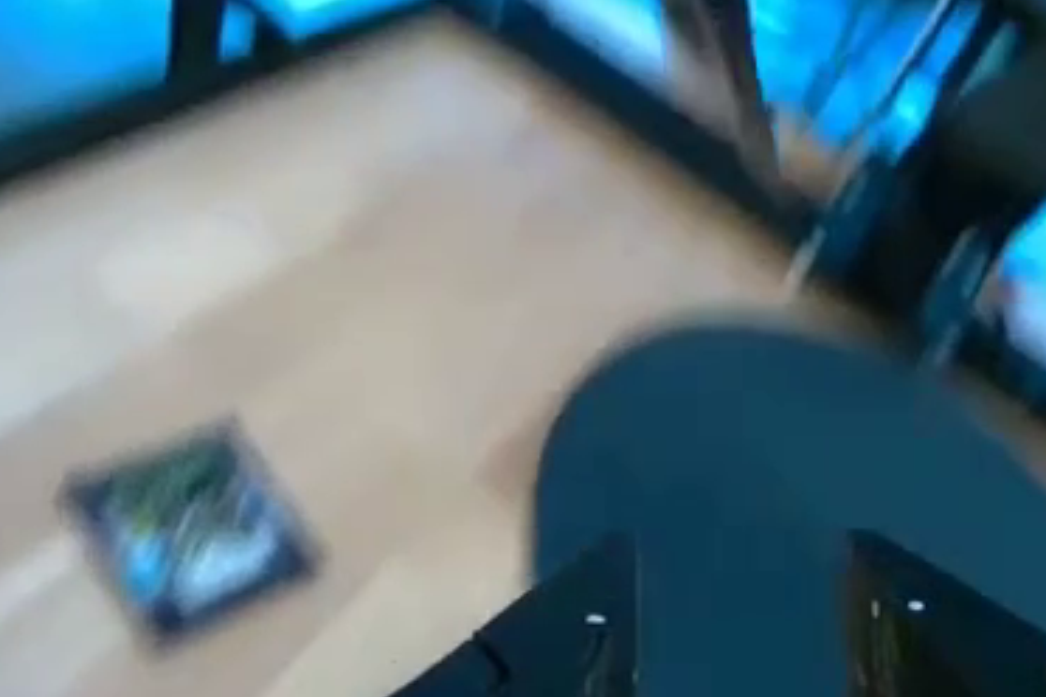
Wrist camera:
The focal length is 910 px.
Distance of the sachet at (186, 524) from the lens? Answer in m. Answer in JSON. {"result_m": 0.343}
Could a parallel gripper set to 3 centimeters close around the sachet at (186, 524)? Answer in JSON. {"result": false}
